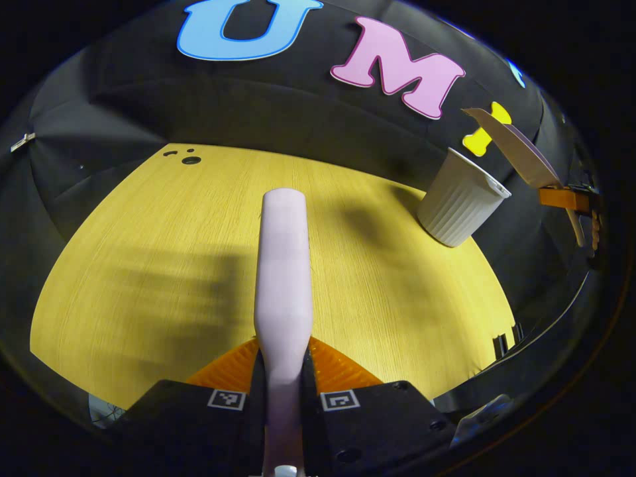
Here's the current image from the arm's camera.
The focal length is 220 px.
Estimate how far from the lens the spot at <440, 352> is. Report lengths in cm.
26.5 centimeters or so.
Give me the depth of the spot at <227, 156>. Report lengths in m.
About 0.507 meters.
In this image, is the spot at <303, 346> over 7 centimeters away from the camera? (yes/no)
Yes
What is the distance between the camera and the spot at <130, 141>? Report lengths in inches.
Somewhere near 14.3 inches.
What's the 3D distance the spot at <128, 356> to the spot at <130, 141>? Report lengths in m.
approx 0.623 meters
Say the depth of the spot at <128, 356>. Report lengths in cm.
That's 12.3 centimeters.
